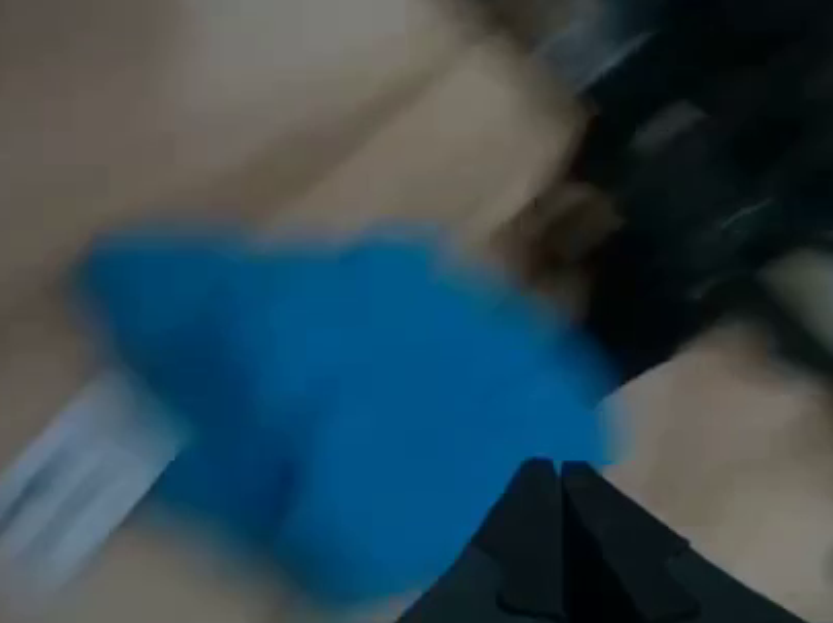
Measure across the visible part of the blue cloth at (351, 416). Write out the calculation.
Real size ≈ 17.3 cm
Endpoints: (174, 413), (600, 422)
Apparent size = √((600 - 174)² + (422 - 413)²) = 426 px
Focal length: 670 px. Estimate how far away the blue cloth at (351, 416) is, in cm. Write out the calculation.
Depth = focal length × real size / apparent size = 670 × 17.3 / 426 = 27.2 cm
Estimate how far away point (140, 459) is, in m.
0.228
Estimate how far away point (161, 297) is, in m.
0.261
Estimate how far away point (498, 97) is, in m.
0.520
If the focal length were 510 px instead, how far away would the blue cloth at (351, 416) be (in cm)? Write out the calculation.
Depth = focal length × real size / apparent size = 510 × 17.3 / 426 = 20.7 cm
